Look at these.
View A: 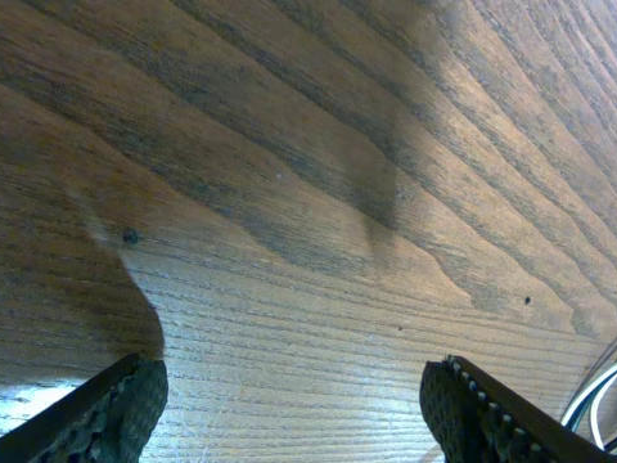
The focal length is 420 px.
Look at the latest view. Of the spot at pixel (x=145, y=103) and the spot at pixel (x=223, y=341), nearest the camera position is the spot at pixel (x=145, y=103).
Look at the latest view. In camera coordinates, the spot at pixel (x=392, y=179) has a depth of 11.5 centimeters.
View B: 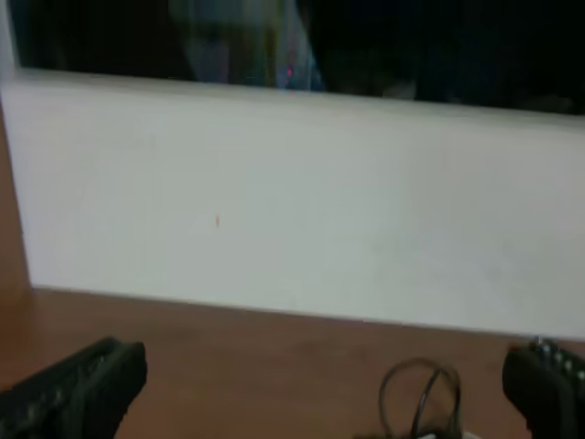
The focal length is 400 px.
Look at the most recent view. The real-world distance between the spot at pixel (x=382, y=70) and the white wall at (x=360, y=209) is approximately 21.7 centimeters.
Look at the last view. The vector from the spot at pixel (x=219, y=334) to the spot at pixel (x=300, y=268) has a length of 16.6 centimeters.
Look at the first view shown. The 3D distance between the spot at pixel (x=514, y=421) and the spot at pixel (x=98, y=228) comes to 8.2 centimeters.
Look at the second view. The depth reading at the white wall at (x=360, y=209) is 62.8 centimeters.
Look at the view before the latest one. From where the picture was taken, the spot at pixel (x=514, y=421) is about 6.7 centimeters away.
